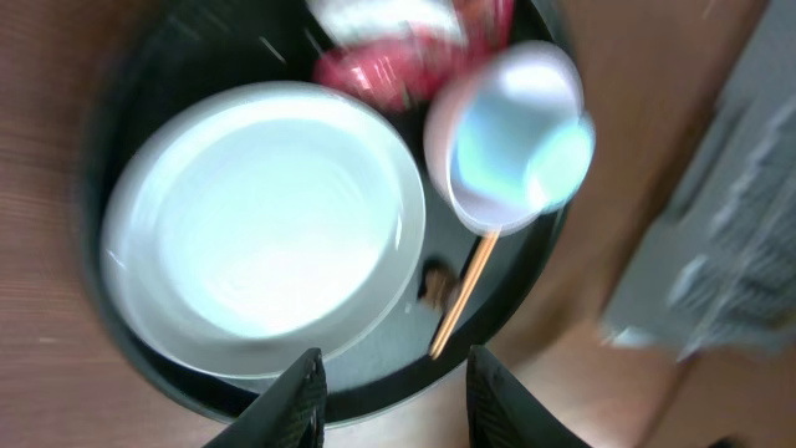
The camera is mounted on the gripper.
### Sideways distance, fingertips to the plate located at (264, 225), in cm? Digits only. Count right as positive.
-8.0

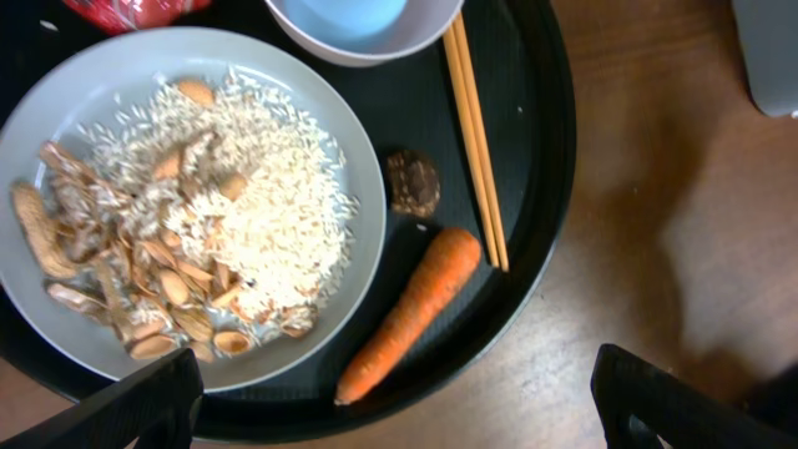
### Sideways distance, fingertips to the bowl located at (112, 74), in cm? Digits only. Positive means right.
-14.5

